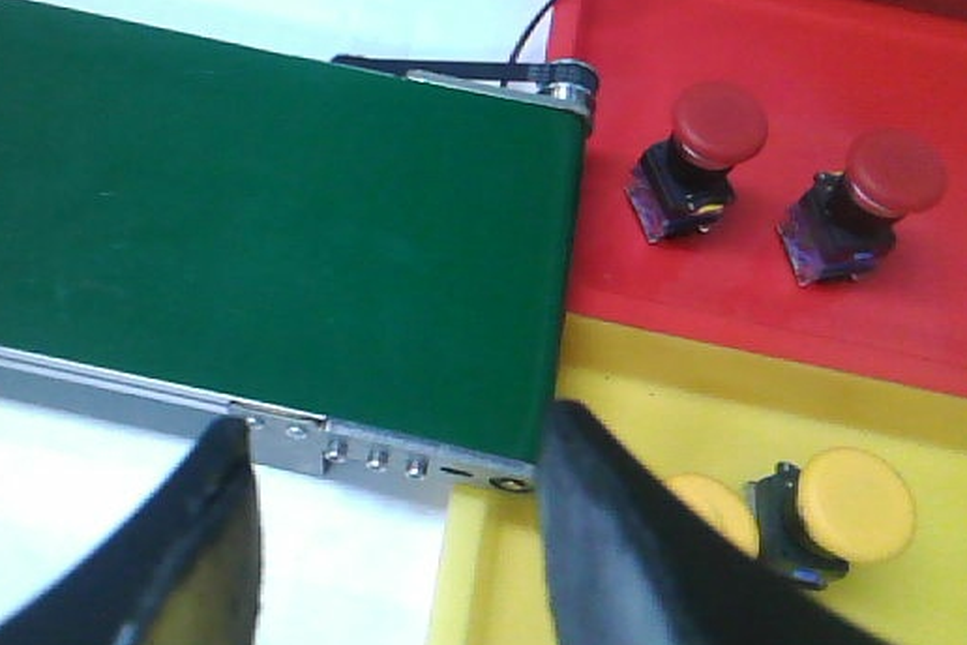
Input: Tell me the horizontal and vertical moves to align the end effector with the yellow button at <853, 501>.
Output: right: 15 centimeters / down: 12 centimeters
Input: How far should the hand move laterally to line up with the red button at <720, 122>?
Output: right: 13 centimeters
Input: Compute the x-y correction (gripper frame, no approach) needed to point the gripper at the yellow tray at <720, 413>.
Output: right: 14 centimeters / down: 14 centimeters
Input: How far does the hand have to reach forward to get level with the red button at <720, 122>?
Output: approx. 27 centimeters
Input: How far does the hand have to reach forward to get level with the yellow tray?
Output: approx. 25 centimeters
